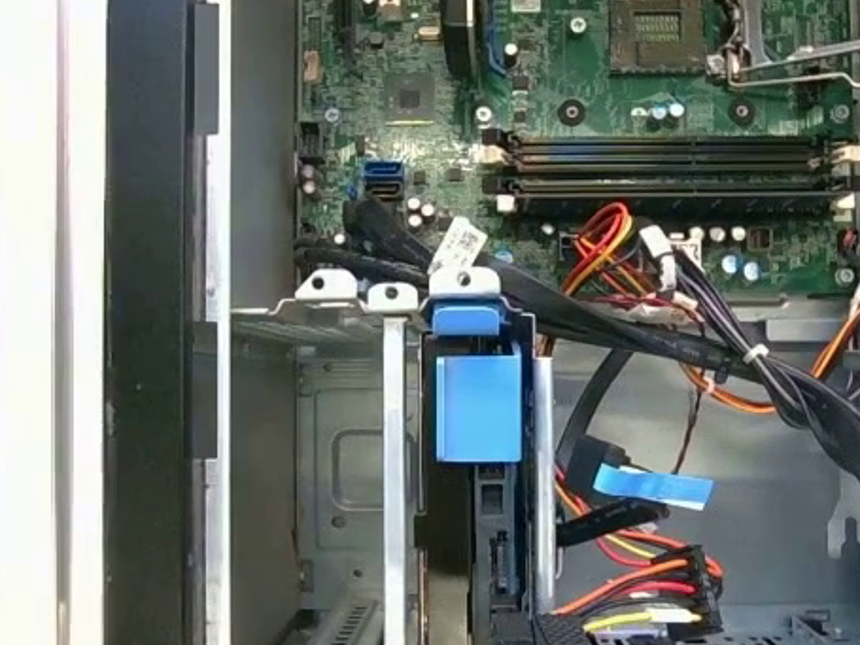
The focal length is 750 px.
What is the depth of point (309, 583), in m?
0.335
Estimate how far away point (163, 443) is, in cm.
16.8
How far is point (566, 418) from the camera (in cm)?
33.7
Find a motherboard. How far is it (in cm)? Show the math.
Position in the image: (516, 63)
Edge pixels: (301, 98), (853, 98)
Span in pixels = 853 − 301 = 552 px
True span ≈ 24.2 cm
Distance = focal length × true span / span in pixels = 750 × 24.2 / 552 = 32.9 cm
